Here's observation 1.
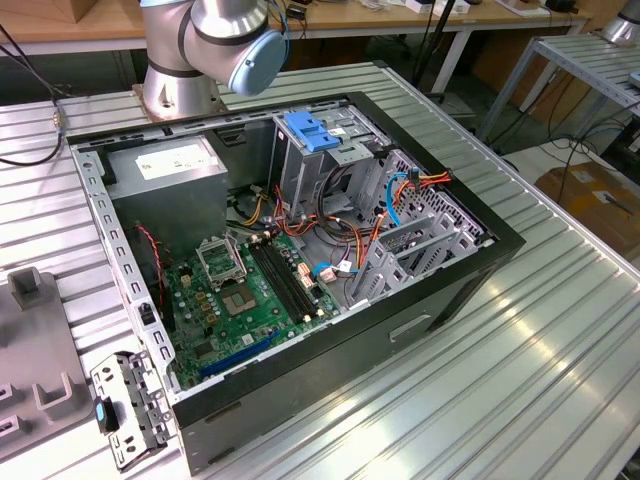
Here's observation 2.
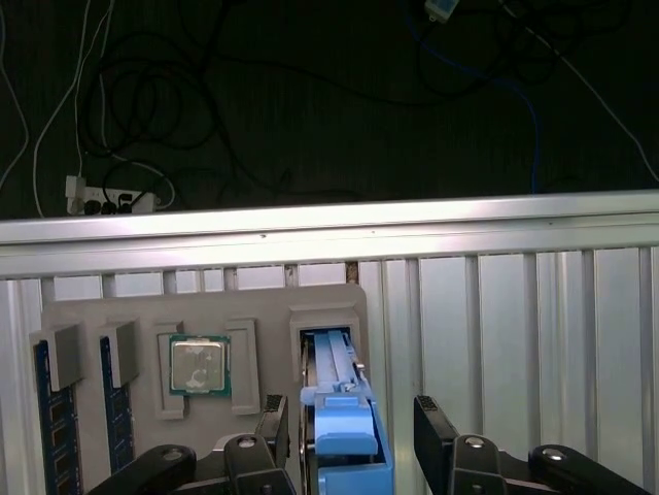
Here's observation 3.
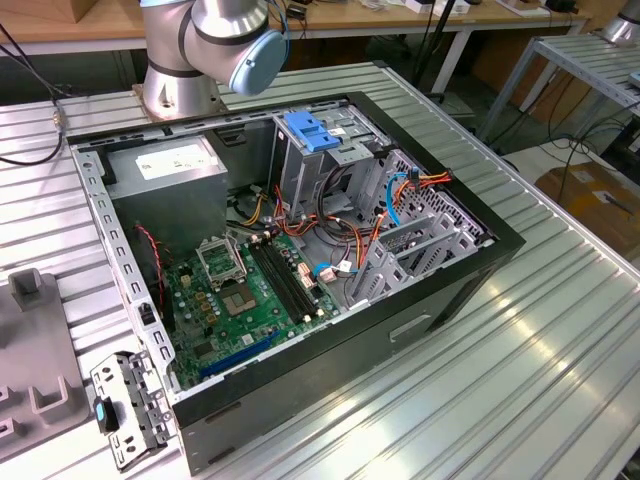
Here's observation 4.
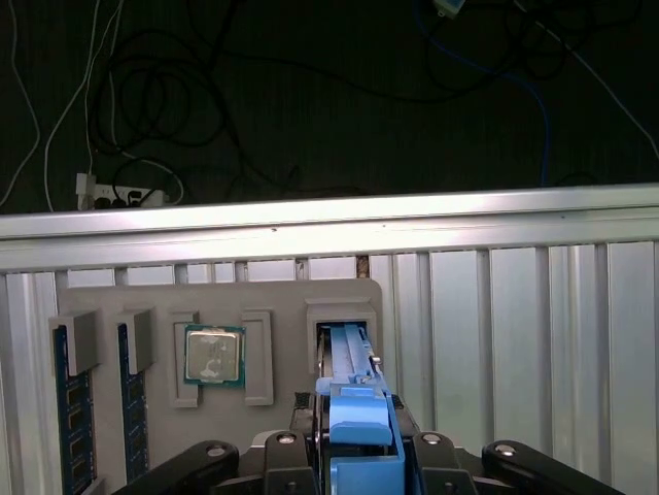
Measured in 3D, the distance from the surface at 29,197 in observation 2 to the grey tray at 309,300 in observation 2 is one hundred sixteen centimetres.
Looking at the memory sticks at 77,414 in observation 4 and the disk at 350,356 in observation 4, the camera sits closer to the disk.
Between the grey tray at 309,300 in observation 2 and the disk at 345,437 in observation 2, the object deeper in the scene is the grey tray.
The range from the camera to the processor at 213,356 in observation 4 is twenty-five centimetres.
